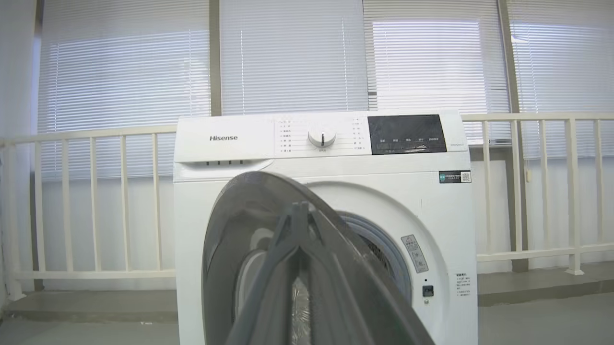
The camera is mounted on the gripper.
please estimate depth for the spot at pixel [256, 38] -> 133 centimeters
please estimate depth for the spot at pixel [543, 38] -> 134 centimeters
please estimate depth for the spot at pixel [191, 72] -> 131 centimeters
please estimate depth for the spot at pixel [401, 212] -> 45 centimeters
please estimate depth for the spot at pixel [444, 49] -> 136 centimeters
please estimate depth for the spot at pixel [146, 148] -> 118 centimeters
